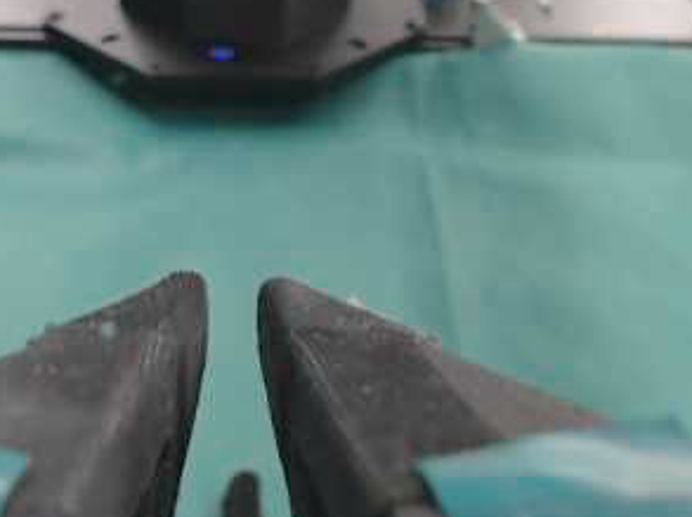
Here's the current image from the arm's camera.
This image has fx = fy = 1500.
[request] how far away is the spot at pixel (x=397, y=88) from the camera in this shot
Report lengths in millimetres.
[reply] That's 802 millimetres.
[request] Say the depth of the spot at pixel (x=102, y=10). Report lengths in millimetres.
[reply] 792 millimetres.
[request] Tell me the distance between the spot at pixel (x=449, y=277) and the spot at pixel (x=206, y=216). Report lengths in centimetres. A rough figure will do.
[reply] I'd say 12 centimetres.
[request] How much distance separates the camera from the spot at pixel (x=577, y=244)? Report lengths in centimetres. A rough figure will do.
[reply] Maybe 69 centimetres.
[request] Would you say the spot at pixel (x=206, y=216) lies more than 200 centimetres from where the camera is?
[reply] Nope.
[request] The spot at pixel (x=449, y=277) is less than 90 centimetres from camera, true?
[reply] Yep.
